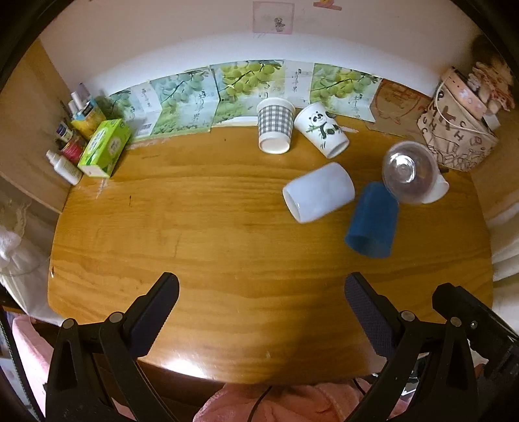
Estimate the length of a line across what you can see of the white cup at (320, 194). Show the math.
True size ≈ 6.2 cm
Edges: (309, 172), (329, 212)
Size in pixels = √((329 − 309)² + (212 − 172)²) = 45 px
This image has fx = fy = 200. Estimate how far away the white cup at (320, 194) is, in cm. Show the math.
Distance = focal length × true size ÷ size in pixels = 200 × 6.2 ÷ 45 = 27.6 cm
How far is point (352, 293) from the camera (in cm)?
9.5
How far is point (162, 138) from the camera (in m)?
0.375
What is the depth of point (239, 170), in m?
0.331
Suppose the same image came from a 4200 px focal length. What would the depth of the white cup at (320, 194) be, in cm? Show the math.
Distance = focal length × true size ÷ size in pixels = 4200 × 6.2 ÷ 45 = 578.7 cm
